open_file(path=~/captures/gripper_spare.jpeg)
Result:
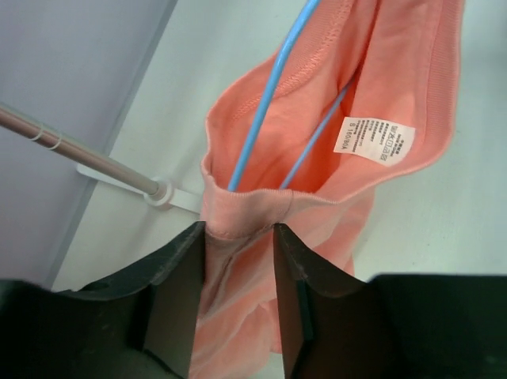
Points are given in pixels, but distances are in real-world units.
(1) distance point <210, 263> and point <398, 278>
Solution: 120 millimeters
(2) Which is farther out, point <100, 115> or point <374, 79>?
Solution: point <100, 115>
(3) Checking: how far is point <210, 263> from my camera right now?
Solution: 145 millimeters
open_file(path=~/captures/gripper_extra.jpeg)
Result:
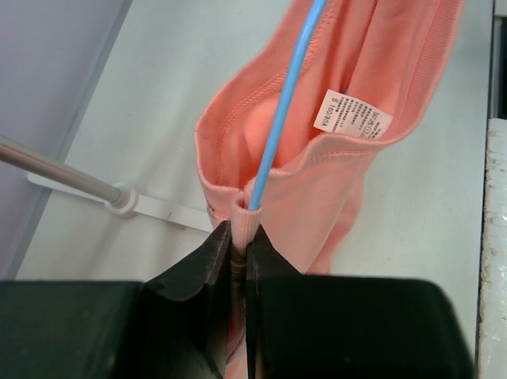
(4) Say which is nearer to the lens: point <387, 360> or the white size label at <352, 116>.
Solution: point <387, 360>
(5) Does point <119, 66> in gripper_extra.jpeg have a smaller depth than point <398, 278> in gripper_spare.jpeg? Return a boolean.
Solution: false
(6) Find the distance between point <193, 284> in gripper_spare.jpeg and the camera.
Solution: 116 millimeters
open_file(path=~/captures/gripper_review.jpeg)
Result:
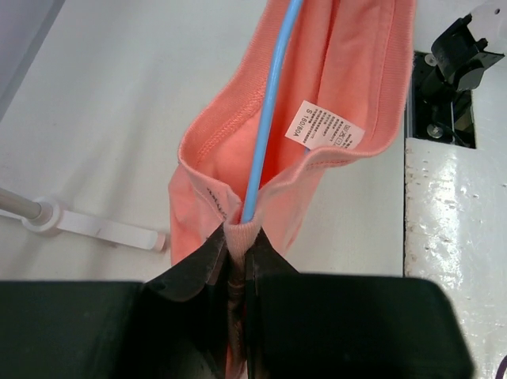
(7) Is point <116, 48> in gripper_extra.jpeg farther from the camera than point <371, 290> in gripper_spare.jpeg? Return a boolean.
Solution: true
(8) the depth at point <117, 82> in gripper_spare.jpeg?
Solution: 640 millimeters
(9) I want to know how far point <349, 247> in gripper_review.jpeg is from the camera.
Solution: 481 millimeters
